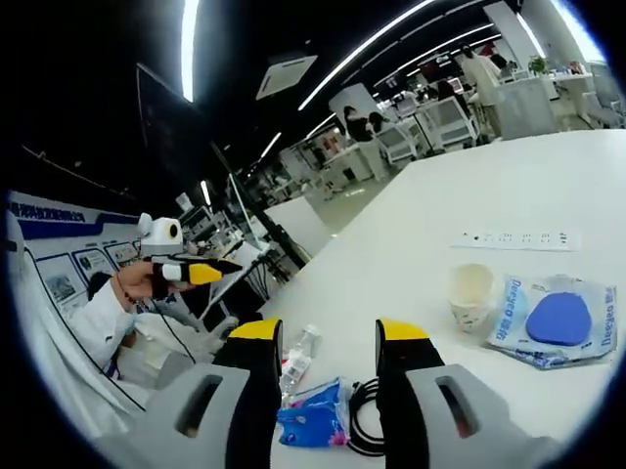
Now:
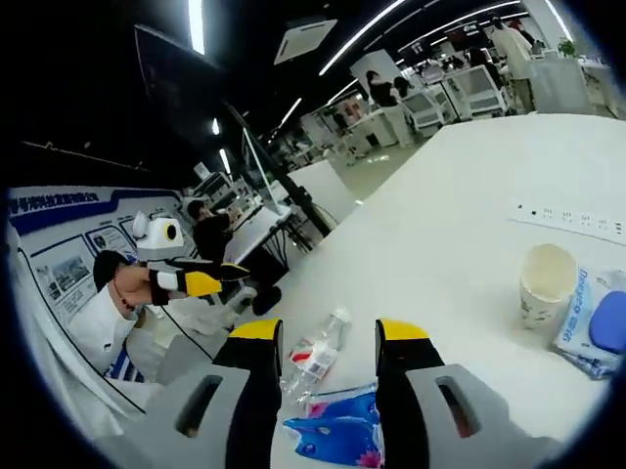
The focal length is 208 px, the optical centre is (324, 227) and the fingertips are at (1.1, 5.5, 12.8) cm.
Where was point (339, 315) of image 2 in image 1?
[311, 330]
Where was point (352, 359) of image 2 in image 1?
[324, 365]
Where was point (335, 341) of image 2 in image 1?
[308, 350]
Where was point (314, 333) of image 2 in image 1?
[291, 344]
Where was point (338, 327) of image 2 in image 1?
[310, 340]
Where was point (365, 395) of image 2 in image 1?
[331, 387]
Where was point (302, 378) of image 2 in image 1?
[282, 380]
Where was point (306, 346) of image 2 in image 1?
[284, 353]
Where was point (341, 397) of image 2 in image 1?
[314, 392]
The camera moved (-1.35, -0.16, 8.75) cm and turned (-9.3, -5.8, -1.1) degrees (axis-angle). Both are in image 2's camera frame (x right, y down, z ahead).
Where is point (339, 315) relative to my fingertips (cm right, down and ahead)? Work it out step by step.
Match in image 1: (311, 330)
Lens distortion: too large to triangulate
Estimated depth: about 29.5 cm
Right of the camera: about 2.3 cm
Down from the camera: about 13.4 cm
From the fingertips = (right, down, depth) - fingertips = (2.3, 13.4, 29.5) - (1.1, 5.5, 12.8) = (1.2, 7.9, 16.7) cm
Between the fingers? no
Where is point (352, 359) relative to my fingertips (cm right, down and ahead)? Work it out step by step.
Match in image 1: (324, 365)
Lens distortion: too large to triangulate
Estimated depth: about 25.6 cm
Right of the camera: about 4.1 cm
Down from the camera: about 19.2 cm
From the fingertips = (right, down, depth) - fingertips = (4.1, 19.2, 25.6) - (1.1, 5.5, 12.8) = (3.0, 13.7, 12.8) cm
Between the fingers? no
